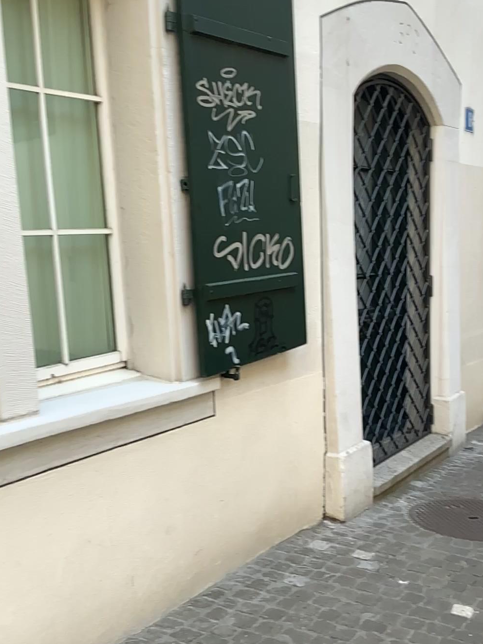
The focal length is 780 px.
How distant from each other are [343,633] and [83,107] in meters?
2.26

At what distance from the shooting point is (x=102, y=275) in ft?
10.5

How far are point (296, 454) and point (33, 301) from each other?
1.61 metres

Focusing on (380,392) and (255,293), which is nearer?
(255,293)

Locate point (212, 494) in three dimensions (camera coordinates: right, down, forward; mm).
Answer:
(-127, 745, 3334)

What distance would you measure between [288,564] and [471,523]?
115 centimetres

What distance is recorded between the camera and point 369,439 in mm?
4672

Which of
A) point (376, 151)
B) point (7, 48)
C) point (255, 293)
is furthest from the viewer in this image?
point (376, 151)

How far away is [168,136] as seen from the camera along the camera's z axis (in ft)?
9.84

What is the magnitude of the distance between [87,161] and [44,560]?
5.07 ft

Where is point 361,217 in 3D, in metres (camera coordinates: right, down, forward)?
(0.66, -0.57, 4.30)

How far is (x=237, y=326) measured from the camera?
330 centimetres

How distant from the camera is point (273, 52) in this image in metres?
3.53

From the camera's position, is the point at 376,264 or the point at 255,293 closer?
the point at 255,293

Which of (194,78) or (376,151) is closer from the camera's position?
(194,78)

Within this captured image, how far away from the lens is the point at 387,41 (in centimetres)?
442

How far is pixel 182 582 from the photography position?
3.16 m

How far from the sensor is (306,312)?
393 centimetres

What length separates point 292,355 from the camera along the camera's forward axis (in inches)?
153

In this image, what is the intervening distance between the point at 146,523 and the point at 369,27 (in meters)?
2.88

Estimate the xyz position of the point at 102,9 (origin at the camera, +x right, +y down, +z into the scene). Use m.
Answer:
(-0.53, -1.19, 3.06)

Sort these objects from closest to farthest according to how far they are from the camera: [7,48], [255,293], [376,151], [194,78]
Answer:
[7,48]
[194,78]
[255,293]
[376,151]

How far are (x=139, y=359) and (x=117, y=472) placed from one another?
533 mm
